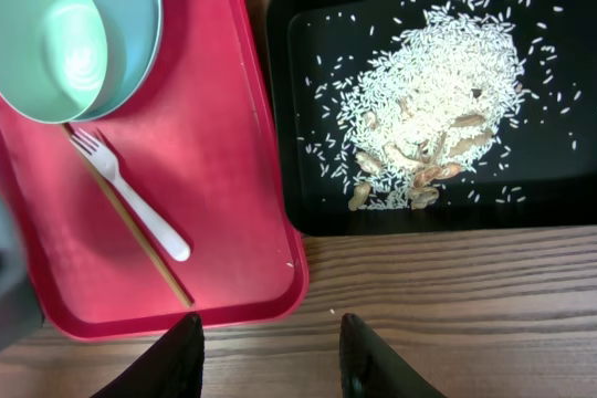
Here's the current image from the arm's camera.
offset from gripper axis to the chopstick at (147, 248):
Left by 4.9 inches; down by 4.8 inches.
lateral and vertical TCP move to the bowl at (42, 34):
Left by 8.4 inches; up by 2.8 inches.
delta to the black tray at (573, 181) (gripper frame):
Right by 8.9 inches; down by 1.1 inches; forward by 7.0 inches.
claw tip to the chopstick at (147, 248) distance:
11.3 inches.
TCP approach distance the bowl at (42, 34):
11.4 inches.
